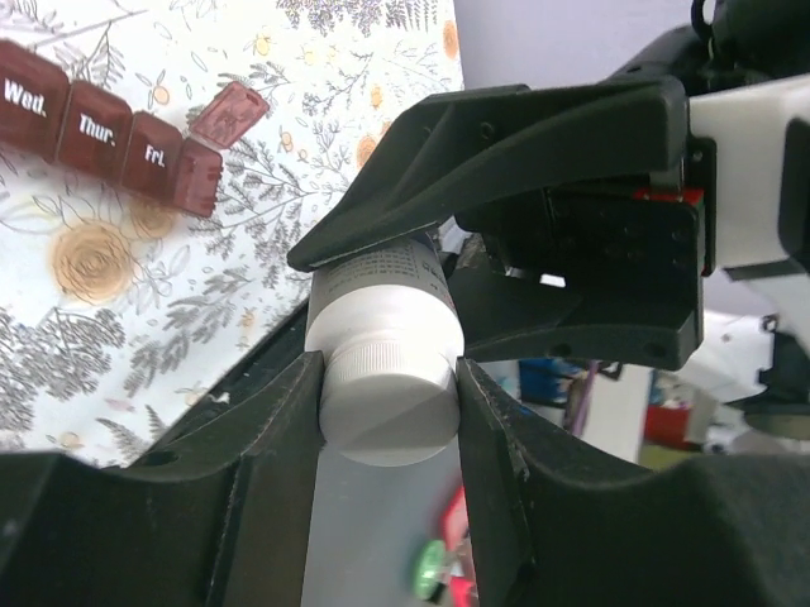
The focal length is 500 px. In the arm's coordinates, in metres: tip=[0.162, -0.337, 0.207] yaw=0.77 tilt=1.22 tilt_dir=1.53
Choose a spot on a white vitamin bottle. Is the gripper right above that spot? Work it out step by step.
White vitamin bottle: at (384, 325)
Where the gripper would land: (46, 314)
Error right in the image ~ -0.009 m (measured parallel to the ground, though from here the point appears right of the landing spot)
Error up in the image ~ 0.015 m (measured parallel to the ground, though from here the point appears below the landing spot)
Image right, in the arm's axes = (cos(yaw), sin(yaw)) = (cos(0.77), sin(0.77)) = (0.718, 0.696)
Image up, in the arm's axes = (-sin(yaw), cos(yaw)) = (-0.696, 0.718)
Move = error right * image right + error up * image up = -0.009 * (0.718, 0.696) + 0.015 * (-0.696, 0.718) = (-0.017, 0.005) m
Target = tip + move = (0.162, -0.337) + (-0.017, 0.005) = (0.145, -0.332) m
Distance to move = sqrt((-0.017)**2 + 0.005**2) = 0.018 m
Lined up (within 0.02 m)? 0.018 < 0.02, so yes
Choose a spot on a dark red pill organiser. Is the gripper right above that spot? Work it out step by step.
Dark red pill organiser: at (80, 127)
Where the gripper would land: (46, 314)
Error right in the image ~ 0.009 m
Error up in the image ~ 0.084 m
Image right, in the arm's axes = (cos(yaw), sin(yaw)) = (cos(0.77), sin(0.77)) = (0.718, 0.696)
Image up, in the arm's axes = (-sin(yaw), cos(yaw)) = (-0.696, 0.718)
Move = error right * image right + error up * image up = 0.009 * (0.718, 0.696) + 0.084 * (-0.696, 0.718) = (-0.052, 0.067) m
Target = tip + move = (0.162, -0.337) + (-0.052, 0.067) = (0.110, -0.270) m
Distance to move = sqrt((-0.052)**2 + 0.067**2) = 0.085 m
Lined up (within 0.02 m)? 0.085 >= 0.02, so no
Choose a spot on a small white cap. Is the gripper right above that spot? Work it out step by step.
Small white cap: at (389, 397)
Where the gripper would land: (46, 314)
Error right in the image ~ -0.020 m (measured parallel to the ground, though from here the point appears right of the landing spot)
Error up in the image ~ -0.001 m
Image right, in the arm's axes = (cos(yaw), sin(yaw)) = (cos(0.77), sin(0.77)) = (0.718, 0.696)
Image up, in the arm's axes = (-sin(yaw), cos(yaw)) = (-0.696, 0.718)
Move = error right * image right + error up * image up = -0.020 * (0.718, 0.696) + (-0.001) * (-0.696, 0.718) = (-0.014, -0.015) m
Target = tip + move = (0.162, -0.337) + (-0.014, -0.015) = (0.148, -0.352) m
Distance to move = sqrt((-0.014)**2 + (-0.015)**2) = 0.021 m
Lined up (within 0.02 m)? 0.021 >= 0.02, so no
